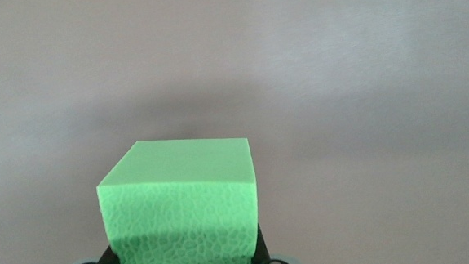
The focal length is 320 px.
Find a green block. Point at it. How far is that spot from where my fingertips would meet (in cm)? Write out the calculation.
Where the fingertips would meet: at (190, 235), depth ~ 16.4 cm
Green block: at (178, 199), depth ~ 11.9 cm
Ahead = object depth - fingertip depth = 11.9 - 16.4 = -4.5 cm
Right of the fingertips ~ -0.2 cm
Down from the fingertips ~ -3.0 cm
Straight-line distance = sqrt(ahead**2 + right**2 + down**2) = sqrt((-4.5)**2 + (-0.2)**2 + (-3.0)**2) = 5.4 cm
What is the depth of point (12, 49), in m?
0.34
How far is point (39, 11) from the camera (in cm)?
33.2
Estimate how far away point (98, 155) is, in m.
0.34
